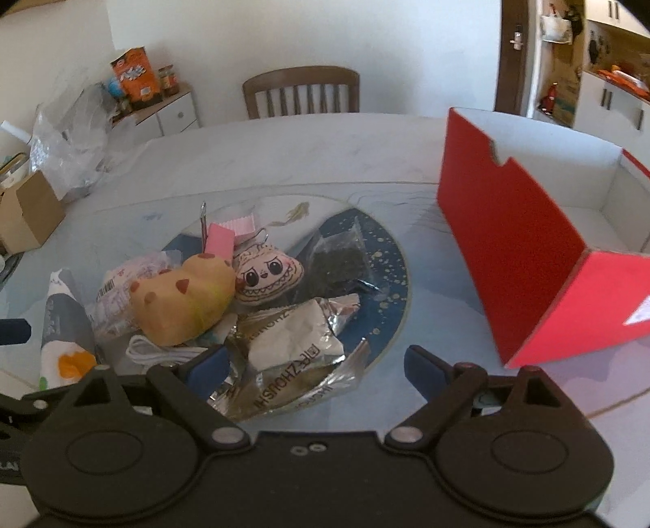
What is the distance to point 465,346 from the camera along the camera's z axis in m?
0.191

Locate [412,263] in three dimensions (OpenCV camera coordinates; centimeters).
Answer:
(8.0, -1.2, 25.1)

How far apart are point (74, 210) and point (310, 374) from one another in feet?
1.787

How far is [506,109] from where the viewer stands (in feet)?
7.344

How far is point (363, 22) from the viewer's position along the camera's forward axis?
2.695 ft

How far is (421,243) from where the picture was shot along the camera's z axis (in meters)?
0.267

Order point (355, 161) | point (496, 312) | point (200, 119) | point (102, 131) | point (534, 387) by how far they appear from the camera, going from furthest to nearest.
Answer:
1. point (200, 119)
2. point (102, 131)
3. point (355, 161)
4. point (496, 312)
5. point (534, 387)

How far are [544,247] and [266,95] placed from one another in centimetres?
119.8

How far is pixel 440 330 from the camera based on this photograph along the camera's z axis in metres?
0.203

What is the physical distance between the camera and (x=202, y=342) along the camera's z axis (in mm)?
183

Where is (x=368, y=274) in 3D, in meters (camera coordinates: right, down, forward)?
(0.035, -0.002, 0.217)

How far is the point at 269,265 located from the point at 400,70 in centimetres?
114.9

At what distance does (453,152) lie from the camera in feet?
0.806

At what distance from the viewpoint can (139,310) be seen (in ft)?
0.512

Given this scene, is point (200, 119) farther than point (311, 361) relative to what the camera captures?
Yes

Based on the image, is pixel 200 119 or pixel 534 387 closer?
pixel 534 387

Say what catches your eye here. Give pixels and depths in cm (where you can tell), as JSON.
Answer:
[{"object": "plush face charm", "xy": [268, 278], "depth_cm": 21.4}, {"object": "yellow squishy toy", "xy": [183, 309], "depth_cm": 16.3}, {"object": "crumpled foil packet", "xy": [297, 345], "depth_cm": 15.0}, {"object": "open red box", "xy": [528, 260], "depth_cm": 14.5}, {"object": "round glass turntable", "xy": [390, 260]}]

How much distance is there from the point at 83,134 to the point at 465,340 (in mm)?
798
